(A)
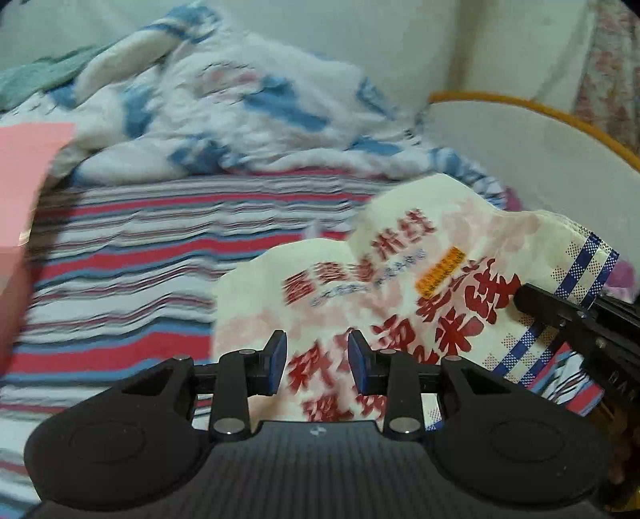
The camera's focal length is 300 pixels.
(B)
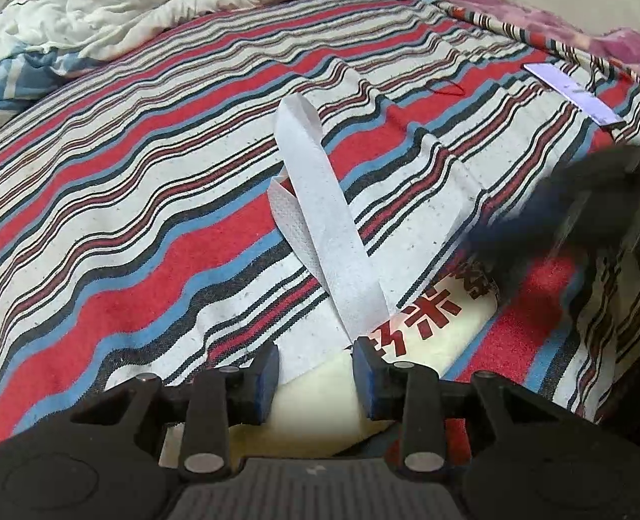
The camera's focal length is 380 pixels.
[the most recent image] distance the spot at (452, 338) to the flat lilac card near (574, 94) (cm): 44
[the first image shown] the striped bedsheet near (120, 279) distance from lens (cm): 28
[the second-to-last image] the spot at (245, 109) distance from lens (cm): 63
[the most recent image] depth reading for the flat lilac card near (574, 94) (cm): 38
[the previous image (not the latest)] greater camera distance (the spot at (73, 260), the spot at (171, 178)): spot at (171, 178)
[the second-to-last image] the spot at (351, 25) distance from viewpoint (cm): 106
